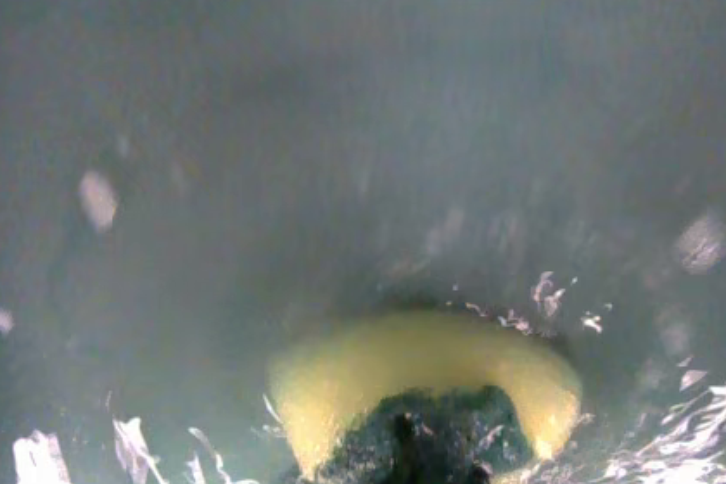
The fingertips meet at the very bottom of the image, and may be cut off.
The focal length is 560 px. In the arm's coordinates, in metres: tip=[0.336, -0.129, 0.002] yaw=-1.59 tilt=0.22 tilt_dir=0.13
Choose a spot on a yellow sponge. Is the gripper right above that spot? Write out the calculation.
Yellow sponge: at (422, 377)
Where the gripper would land: (428, 467)
Offset right in the picture ≈ 0.000 m
Offset up in the picture ≈ 0.020 m
Picture right, in the arm's axes = (cos(yaw), sin(yaw)) = (cos(-1.59), sin(-1.59)) = (-0.019, -1.000)
Picture up, in the arm's axes = (-sin(yaw), cos(yaw)) = (1.000, -0.019)
Move = offset right · picture right + offset up · picture up = 0.000 · (-0.019, -1.000) + 0.020 · (1.000, -0.019) = (0.020, 0.000) m
New position = tip + move = (0.336, -0.129) + (0.020, 0.000) = (0.356, -0.129) m
Length of the move = √(0.020² + 0.000²) = 0.02000 m
Lined up (within 0.02 m)? 0.02000 ≥ 0.02, so no
